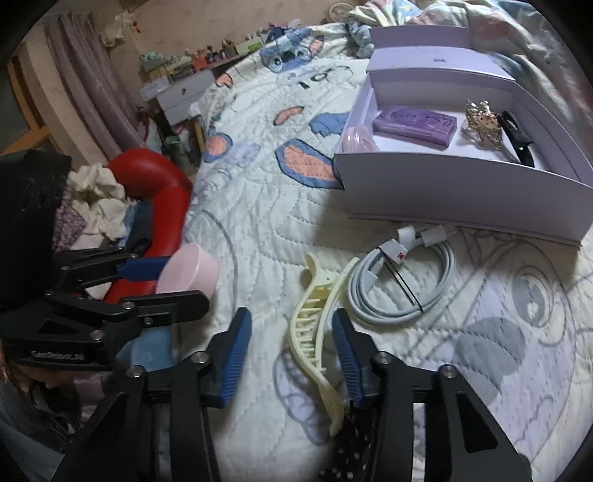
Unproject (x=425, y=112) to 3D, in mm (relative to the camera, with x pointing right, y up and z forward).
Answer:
(149, 157, 188)

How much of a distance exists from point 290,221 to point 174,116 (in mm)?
1512

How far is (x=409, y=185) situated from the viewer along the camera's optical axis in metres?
0.126

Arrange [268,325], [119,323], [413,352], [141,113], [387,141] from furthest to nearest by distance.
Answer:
[141,113], [387,141], [268,325], [413,352], [119,323]

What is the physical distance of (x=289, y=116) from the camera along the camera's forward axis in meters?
0.328

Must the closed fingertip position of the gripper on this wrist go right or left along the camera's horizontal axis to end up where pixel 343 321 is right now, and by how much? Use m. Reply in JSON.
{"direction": "right", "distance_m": 0.023}

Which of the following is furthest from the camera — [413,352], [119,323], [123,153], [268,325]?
[123,153]

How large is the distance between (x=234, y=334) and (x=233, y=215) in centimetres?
14.0

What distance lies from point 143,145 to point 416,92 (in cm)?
147.5

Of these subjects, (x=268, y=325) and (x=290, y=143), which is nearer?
(x=268, y=325)

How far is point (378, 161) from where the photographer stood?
0.123 m

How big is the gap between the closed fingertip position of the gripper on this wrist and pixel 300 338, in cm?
1.3

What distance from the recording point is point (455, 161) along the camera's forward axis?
96mm

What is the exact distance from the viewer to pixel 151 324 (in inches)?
4.03

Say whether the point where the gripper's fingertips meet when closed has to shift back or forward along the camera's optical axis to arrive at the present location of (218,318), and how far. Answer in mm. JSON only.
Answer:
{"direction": "forward", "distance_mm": 26}

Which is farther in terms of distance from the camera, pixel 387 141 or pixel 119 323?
pixel 387 141

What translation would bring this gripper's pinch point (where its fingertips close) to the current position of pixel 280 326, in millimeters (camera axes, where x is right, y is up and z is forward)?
(-9, -10, 12)

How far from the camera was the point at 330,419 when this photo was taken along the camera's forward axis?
0.097 metres

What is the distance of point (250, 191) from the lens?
0.752 feet

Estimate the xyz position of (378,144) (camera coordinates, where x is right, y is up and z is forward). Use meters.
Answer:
(0.091, 0.114, 0.208)

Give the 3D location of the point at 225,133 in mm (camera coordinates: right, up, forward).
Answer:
(-121, 215, 357)

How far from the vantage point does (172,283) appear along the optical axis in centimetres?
13.4

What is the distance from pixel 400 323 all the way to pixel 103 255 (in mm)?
225

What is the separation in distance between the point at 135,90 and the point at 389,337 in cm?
208.2

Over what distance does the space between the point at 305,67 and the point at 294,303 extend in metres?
0.708

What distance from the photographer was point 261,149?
28.4 centimetres

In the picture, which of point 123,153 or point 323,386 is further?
point 123,153
